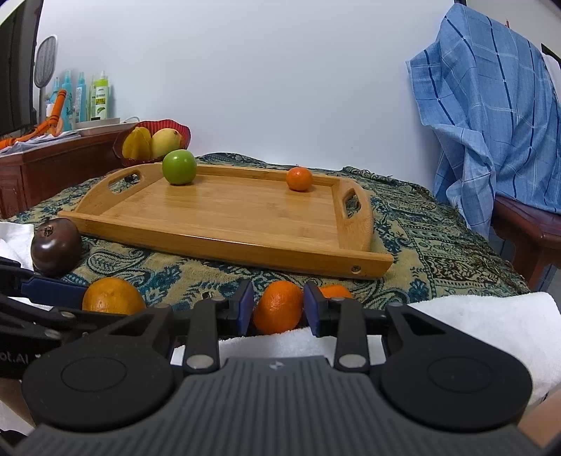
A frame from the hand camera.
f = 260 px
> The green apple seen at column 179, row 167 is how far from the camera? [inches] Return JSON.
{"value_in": 15}
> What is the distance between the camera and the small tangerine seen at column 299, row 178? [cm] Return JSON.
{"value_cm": 39}
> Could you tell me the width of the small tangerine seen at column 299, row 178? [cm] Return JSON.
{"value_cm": 4}
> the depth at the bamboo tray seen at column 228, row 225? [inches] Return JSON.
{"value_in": 11}
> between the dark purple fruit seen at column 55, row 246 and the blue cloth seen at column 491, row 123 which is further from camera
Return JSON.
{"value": "blue cloth"}
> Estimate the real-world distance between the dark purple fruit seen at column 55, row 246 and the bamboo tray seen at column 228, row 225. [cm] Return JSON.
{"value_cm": 19}
